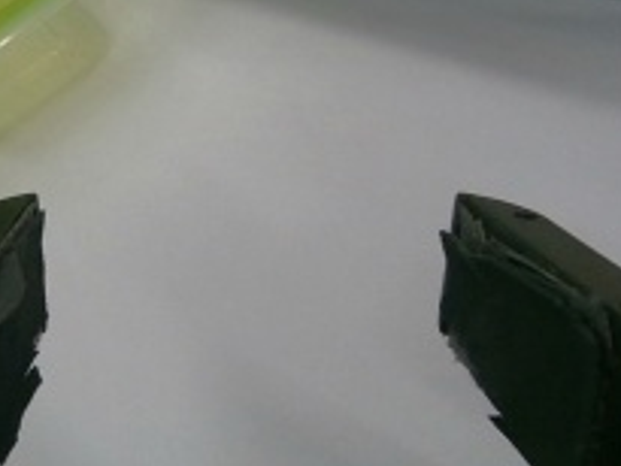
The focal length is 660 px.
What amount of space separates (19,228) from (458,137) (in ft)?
0.488

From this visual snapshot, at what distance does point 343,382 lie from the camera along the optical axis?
0.177 metres

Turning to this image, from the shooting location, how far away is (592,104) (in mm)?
206

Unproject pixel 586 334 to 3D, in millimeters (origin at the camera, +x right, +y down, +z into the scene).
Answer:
(28, 11, 76)

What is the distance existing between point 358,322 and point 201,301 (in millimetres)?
46

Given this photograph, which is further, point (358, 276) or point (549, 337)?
point (358, 276)

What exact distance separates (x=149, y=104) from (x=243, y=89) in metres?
0.035

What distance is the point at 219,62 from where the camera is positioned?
9.24 inches

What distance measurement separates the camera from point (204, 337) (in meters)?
0.187

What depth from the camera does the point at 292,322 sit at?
18.6 cm

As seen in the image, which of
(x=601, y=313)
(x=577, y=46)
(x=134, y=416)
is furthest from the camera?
(x=577, y=46)

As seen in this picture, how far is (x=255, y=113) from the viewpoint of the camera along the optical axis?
0.728ft

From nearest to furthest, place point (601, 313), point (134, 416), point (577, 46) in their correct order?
point (601, 313) → point (134, 416) → point (577, 46)

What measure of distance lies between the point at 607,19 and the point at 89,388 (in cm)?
19.3

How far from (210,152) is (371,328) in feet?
0.260

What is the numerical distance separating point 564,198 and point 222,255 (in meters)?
0.096

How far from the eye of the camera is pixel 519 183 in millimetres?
198

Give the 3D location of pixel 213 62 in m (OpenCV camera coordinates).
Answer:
(-0.035, -0.062, 0.235)

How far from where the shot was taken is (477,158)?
0.203 meters

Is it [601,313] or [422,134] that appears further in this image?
[422,134]

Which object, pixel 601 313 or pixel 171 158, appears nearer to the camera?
pixel 601 313

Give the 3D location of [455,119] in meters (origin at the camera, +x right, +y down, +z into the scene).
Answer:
(0.043, -0.035, 0.210)

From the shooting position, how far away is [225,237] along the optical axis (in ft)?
0.660
